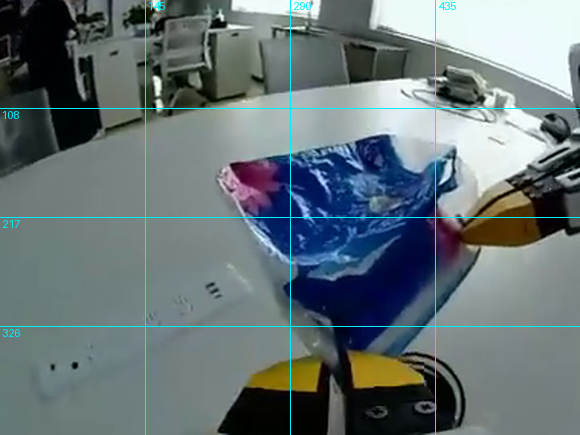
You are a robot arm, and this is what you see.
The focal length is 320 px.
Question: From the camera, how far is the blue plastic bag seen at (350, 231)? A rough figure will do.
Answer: 0.13m

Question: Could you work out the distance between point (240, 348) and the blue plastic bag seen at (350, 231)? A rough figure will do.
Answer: 0.23m

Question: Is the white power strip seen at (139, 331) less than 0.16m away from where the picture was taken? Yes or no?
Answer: no

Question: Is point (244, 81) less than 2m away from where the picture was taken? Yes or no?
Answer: no

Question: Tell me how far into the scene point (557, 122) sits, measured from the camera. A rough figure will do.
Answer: 0.97m

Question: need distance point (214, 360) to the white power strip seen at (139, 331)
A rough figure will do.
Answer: 0.09m

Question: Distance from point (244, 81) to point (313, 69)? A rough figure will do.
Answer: 2.13m

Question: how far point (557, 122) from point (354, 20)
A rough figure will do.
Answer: 1.89m

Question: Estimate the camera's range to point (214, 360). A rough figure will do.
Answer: 0.30m

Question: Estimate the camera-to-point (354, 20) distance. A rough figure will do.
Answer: 2.26m

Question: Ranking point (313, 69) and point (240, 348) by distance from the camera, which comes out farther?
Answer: point (313, 69)

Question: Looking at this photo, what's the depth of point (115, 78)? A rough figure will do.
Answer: 2.34m

